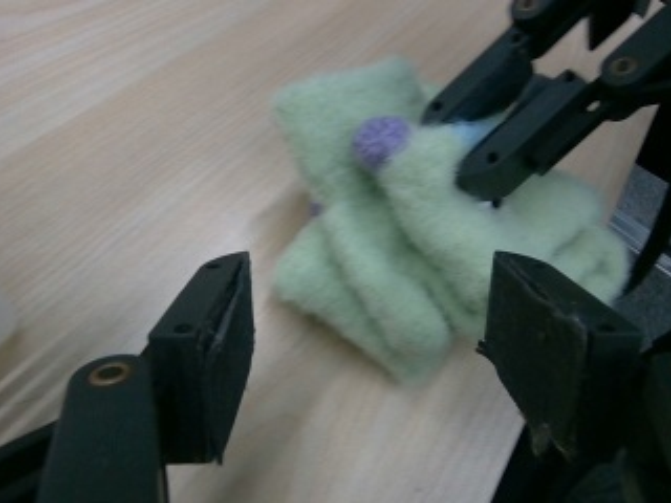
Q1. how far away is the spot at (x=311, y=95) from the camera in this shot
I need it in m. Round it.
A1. 0.13 metres

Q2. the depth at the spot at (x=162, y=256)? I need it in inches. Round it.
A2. 6 inches

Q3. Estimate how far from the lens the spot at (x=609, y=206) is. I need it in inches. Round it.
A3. 8 inches

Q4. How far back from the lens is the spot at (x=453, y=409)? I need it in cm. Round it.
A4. 15 centimetres

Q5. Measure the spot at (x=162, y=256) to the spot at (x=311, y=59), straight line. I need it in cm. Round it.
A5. 12 centimetres

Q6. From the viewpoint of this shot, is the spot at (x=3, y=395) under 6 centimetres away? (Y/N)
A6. N

